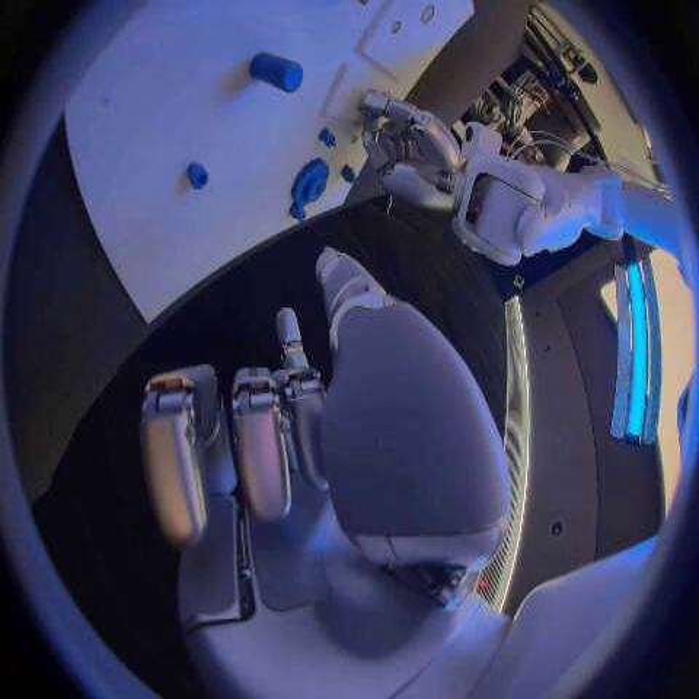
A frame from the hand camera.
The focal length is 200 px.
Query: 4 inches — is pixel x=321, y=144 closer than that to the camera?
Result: no
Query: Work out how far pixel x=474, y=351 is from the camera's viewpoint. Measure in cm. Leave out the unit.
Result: 125
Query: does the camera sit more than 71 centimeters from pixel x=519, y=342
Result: yes
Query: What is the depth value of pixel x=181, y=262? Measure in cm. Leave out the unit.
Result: 15
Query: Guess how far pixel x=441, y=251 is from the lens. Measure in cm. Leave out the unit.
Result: 138
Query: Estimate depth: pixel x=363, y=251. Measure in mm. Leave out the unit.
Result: 900
